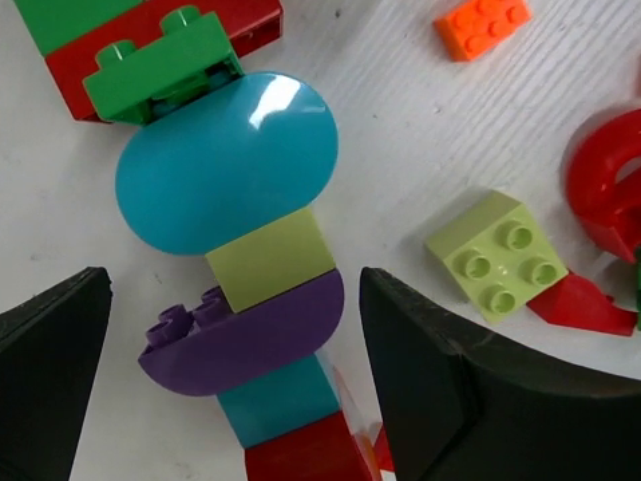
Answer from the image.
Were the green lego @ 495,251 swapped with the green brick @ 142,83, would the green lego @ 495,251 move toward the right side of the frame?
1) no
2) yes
1
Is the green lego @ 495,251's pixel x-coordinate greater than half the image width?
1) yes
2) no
1
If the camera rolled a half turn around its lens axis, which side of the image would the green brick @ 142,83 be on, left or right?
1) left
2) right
2
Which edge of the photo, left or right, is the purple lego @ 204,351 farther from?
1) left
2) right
2
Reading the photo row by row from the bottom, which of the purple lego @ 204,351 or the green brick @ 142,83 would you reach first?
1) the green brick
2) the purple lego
2
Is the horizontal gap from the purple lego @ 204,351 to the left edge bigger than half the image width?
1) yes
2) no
2
